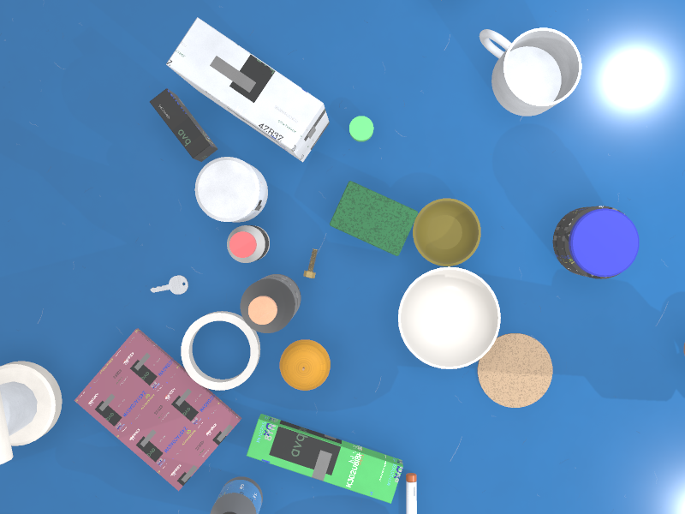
Looking through the camera, the bottle at (271, 303) is about 1.07 m away.
Between the box at (249, 89) and pixel (316, 437), the greater distance from the camera belongs to pixel (316, 437).
Pixel (9, 469) has a depth from the camera of 1.27 m.
The range from the camera to pixel (70, 170) is 1.25 m.
The camera is separated from pixel (10, 119) by 1.25 m.
The depth of pixel (389, 468) is 1.22 m.
The estimated distance from the box at (249, 89) to pixel (165, 467) is 0.50 m.
